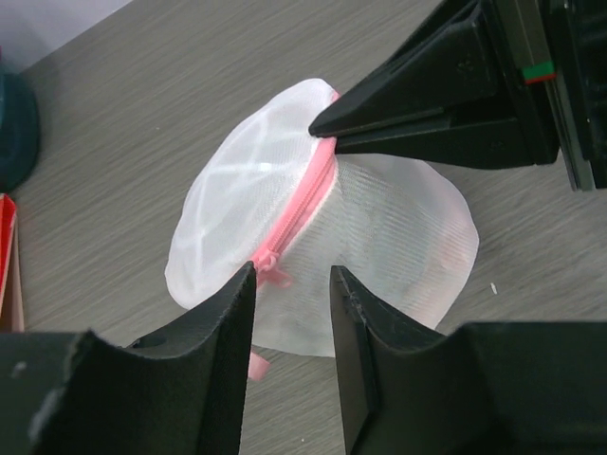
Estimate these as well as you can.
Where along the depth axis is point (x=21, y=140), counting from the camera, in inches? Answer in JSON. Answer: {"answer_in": 18.4}
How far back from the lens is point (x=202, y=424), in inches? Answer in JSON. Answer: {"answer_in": 2.6}
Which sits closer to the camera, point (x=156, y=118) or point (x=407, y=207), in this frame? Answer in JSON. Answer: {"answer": "point (x=407, y=207)"}
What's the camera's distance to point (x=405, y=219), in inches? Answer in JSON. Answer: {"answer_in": 7.5}
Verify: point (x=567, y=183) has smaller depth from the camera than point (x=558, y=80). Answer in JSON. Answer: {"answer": false}
